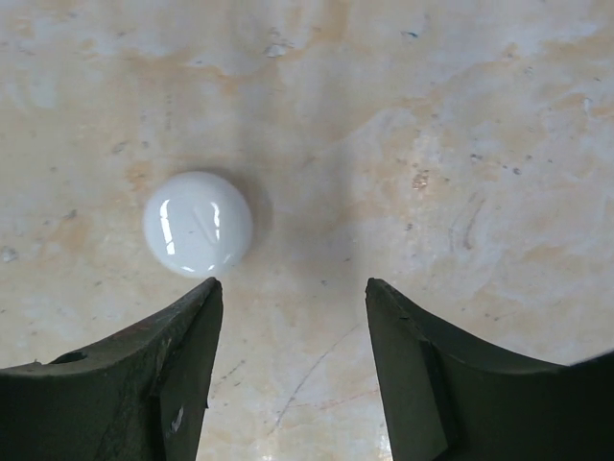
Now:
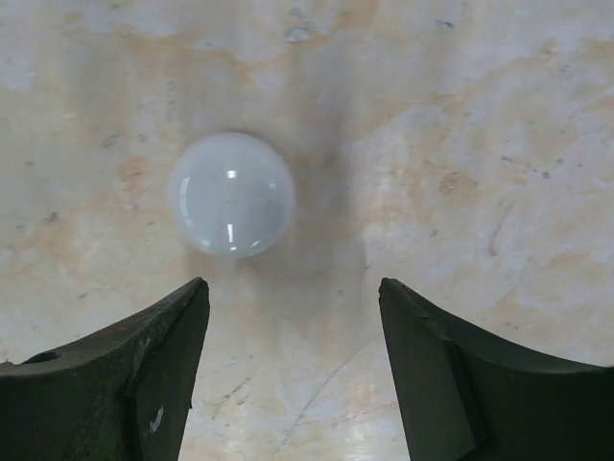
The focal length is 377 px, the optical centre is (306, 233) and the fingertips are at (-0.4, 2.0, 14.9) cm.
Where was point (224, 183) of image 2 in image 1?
[216, 184]
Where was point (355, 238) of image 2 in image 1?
[335, 232]
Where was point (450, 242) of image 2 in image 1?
[425, 235]
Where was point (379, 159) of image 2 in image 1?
[354, 159]
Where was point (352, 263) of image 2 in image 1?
[334, 255]
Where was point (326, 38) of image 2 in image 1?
[301, 52]
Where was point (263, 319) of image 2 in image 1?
[255, 306]
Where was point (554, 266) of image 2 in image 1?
[530, 258]
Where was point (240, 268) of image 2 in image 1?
[233, 260]
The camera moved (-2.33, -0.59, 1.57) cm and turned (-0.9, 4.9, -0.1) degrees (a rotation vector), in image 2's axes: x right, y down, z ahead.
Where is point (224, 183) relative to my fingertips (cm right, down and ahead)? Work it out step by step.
In image 1: (216, 184)
Lens distortion: small
Corrected for the turn = (216, 184) rotated by (0.9, -4.9, 0.1) degrees = (181, 176)
Parallax in x = 181 - 224 = -43 px
Pixels from centre = 181 - 306 = -125 px
Depth = (focal length · move right - pixels from centre · move ahead) / parallax = (377 · (-2.33) - (-125) · 1.57) / (-43) = (-878.41 - (-196.25)) / (-43) = -682.16 / (-43) = 15.9 cm
Right of the camera = (x - centre x) · depth / focal length = (224 - 306) · 15.9 / 377 = -3.5 cm
Down from the camera = (y - centre y) · depth / focal length = (183 - 233) · 15.9 / 377 = -2.1 cm
From the fingertips = (right, down, depth) - fingertips = (-3.5, -2.1, 15.9) - (-0.4, 2.0, 14.9) = (-3.1, -4.1, 1.0) cm
Between the fingers? no
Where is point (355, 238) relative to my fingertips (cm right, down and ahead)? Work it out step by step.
In image 1: (335, 232)
Lens distortion: small
Corrected for the turn = (335, 232) rotated by (0.9, -4.9, 0.1) degrees = (303, 226)
Parallax in x = 303 - 355 = -52 px
Pixels from centre = 303 - 306 = -3 px
Depth = (focal length · move right - pixels from centre · move ahead) / parallax = (377 · (-2.33) - (-3) · 1.57) / (-52) = (-878.41 - (-4.71)) / (-52) = -873.7 / (-52) = 16.8 cm
Right of the camera = (x - centre x) · depth / focal length = (355 - 306) · 16.8 / 377 = 2.2 cm
Down from the camera = (y - centre y) · depth / focal length = (238 - 233) · 16.8 / 377 = 0.2 cm
From the fingertips = (right, down, depth) - fingertips = (2.2, 0.2, 16.8) - (-0.4, 2.0, 14.9) = (2.6, -1.8, 1.9) cm
Between the fingers? no
